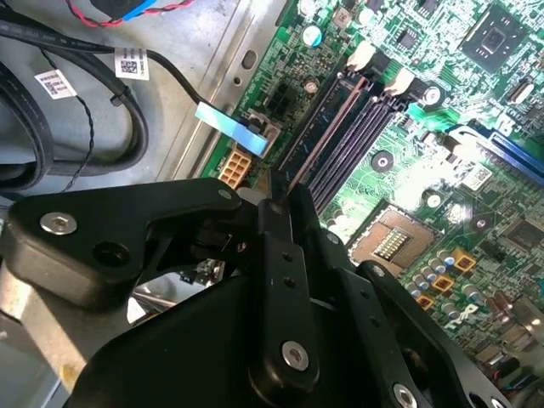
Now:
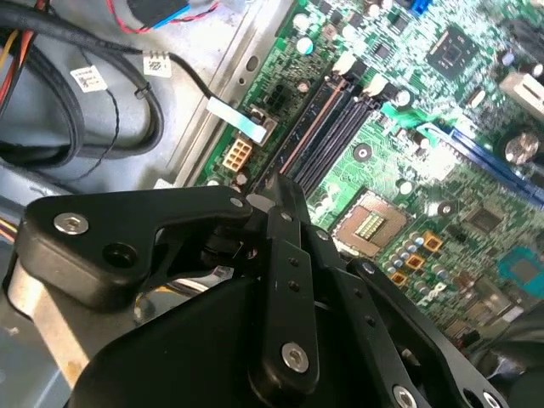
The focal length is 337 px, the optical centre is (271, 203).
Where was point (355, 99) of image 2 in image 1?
[374, 98]
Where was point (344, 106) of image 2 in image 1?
[361, 108]
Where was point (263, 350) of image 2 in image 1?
on the gripper
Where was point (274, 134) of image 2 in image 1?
[277, 143]
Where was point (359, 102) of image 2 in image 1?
[378, 102]
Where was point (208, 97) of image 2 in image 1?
[197, 102]
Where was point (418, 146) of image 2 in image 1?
[449, 152]
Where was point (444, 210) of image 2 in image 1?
[479, 224]
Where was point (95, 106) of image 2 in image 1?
[68, 115]
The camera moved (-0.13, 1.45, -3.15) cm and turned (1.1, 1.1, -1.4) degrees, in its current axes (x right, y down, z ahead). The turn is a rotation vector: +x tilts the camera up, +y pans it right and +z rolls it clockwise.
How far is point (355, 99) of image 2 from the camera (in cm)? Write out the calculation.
Same point in image 1: (374, 98)
Lens distortion: small
Without the rotation = (374, 98) rotated by (-1.1, -1.1, 1.4) degrees = (369, 108)
Parallax in x = 369 − 355 = 14 px
Pixels from centre = 369 − 271 = 98 px
Depth = (focal length × move right − pixels from centre × move ahead) / parallax = (337 × (-0.13) − 98 × (-3.15)) / 14 = (-43.81 − (-308.7)) / 14 = 264.89 / 14 = 18.9 cm
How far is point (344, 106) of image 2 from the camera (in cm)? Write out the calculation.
Same point in image 1: (361, 108)
Lens distortion: small
Without the rotation = (361, 108) rotated by (-1.1, -1.1, 1.4) degrees = (356, 118)
Parallax in x = 356 − 344 = 12 px
Pixels from centre = 356 − 271 = 85 px
Depth = (focal length × move right − pixels from centre × move ahead) / parallax = (337 × (-0.13) − 85 × (-3.15)) / 12 = (-43.81 − (-267.75)) / 12 = 223.94 / 12 = 18.7 cm
